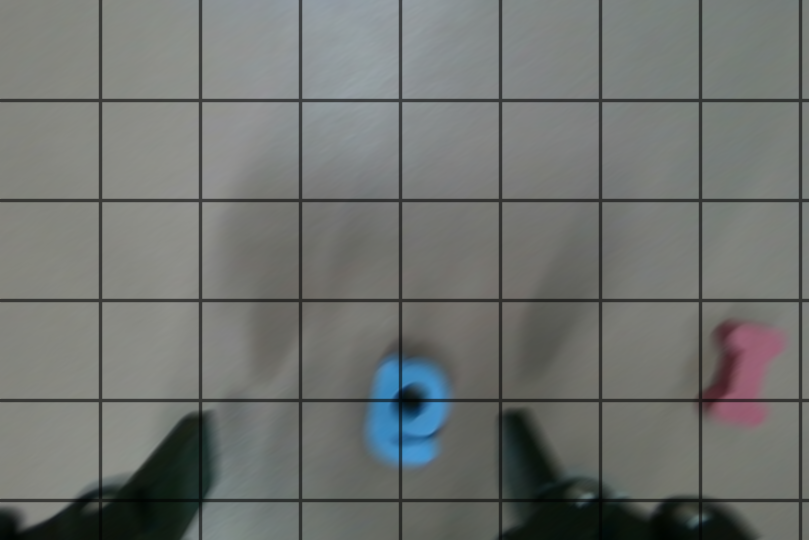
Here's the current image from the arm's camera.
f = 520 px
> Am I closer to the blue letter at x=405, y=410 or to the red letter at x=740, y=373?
The blue letter
